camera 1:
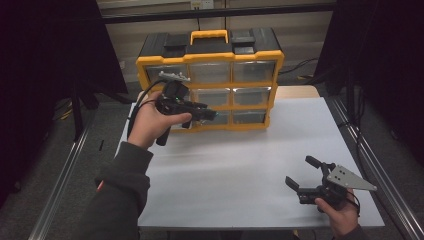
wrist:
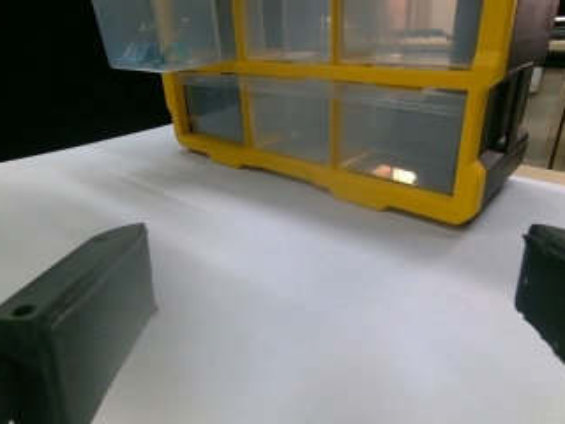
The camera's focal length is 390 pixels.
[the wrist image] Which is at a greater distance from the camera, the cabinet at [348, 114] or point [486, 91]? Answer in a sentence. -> The cabinet at [348, 114] is further away.
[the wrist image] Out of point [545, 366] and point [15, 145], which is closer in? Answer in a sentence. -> That's point [545, 366].
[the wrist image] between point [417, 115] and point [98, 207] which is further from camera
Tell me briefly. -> Point [98, 207], I'd say.
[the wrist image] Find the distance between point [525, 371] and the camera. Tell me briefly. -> 17.7cm, roughly.
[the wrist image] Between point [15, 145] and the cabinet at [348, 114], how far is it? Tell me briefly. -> Somewhere around 94.6cm.
